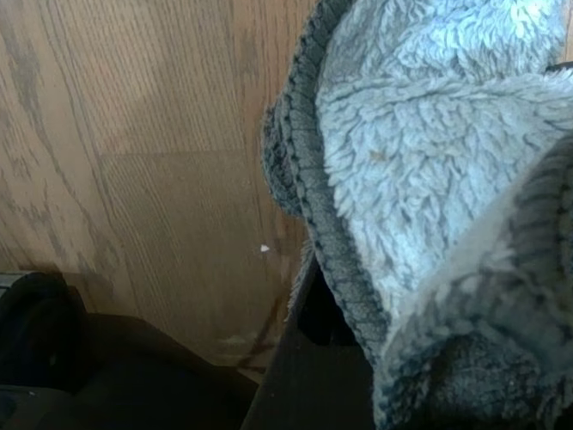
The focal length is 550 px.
[request] camera to the spot at [166, 30] distance pls
Give it in millimetres. Roughly is fine. Number only.
[reply] 446
[request] camera to the spot at [125, 116] distance pls
Give it in millimetres. Roughly is fine. Number only.
[reply] 483
[request] camera to the spot at [232, 194] distance pls
Give it in millimetres. Roughly is fine. Number only.
[reply] 497
[request] camera to the spot at [49, 341] distance pls
Give it in millimetres. Roughly is fine. Number only.
[reply] 520
[request] camera to the spot at [178, 278] distance pls
Give it in millimetres. Roughly is fine. Number only.
[reply] 544
[request] camera to the spot at [35, 235] distance pls
Give it in millimetres. Roughly is fine. Number only.
[reply] 549
[request] Estimate the true distance between the spot at [166, 30] and the spot at [35, 235]. Give it in millimetres. Roughly is fine. Number only.
[reply] 230
